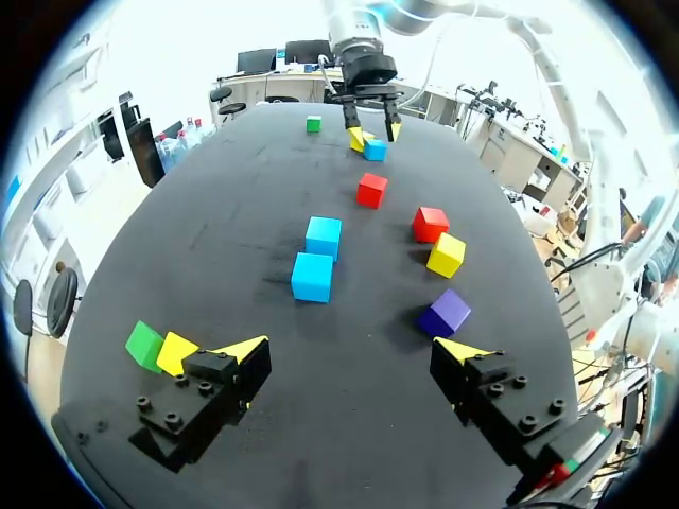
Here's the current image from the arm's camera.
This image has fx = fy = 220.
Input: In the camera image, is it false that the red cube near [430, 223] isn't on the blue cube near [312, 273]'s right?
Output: yes
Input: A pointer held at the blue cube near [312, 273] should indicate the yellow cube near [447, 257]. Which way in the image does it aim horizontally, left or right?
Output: right
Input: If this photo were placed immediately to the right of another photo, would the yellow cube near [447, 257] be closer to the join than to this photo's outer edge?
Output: no
